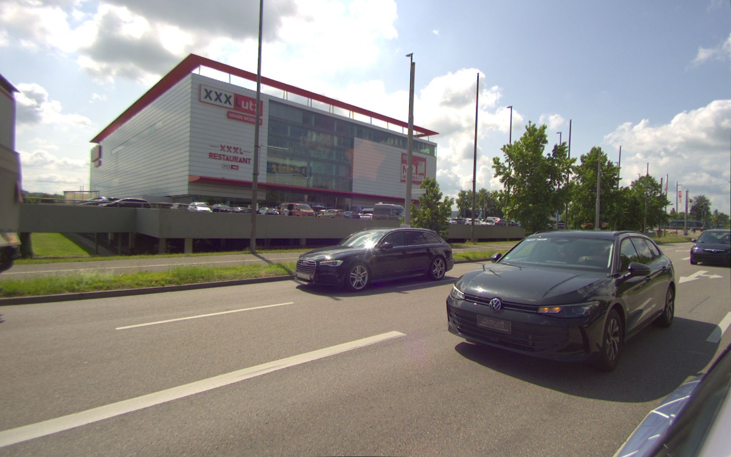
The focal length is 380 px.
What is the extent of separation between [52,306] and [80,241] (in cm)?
3654

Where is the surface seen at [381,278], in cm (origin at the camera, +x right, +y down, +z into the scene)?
(51, 128, 925)

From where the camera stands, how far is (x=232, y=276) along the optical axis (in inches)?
385

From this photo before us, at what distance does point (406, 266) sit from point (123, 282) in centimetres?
656

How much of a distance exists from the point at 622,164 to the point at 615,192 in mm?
3493

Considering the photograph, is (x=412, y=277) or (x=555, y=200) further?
(x=555, y=200)

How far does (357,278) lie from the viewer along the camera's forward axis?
865cm

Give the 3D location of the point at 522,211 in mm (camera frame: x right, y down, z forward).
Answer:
(14299, -1078, 33393)

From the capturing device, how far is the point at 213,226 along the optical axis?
19.0 m

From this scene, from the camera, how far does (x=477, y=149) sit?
25.6 meters

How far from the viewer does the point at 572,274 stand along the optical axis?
4416 mm

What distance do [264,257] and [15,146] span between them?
810 cm

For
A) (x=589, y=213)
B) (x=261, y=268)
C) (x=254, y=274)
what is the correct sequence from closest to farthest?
(x=254, y=274), (x=261, y=268), (x=589, y=213)

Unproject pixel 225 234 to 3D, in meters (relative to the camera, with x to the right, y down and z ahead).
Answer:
(-6.96, 0.50, 19.46)

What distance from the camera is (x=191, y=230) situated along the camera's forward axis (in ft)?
60.1

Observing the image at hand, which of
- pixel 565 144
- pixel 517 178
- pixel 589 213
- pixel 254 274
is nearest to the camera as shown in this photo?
pixel 254 274

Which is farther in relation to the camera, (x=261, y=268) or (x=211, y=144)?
(x=211, y=144)

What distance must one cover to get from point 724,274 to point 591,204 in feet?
115

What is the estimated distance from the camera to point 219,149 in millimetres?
72126

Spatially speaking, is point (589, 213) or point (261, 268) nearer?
point (261, 268)

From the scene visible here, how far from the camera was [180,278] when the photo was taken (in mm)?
9073

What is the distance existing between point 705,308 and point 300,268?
819 cm

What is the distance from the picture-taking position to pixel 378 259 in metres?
9.12
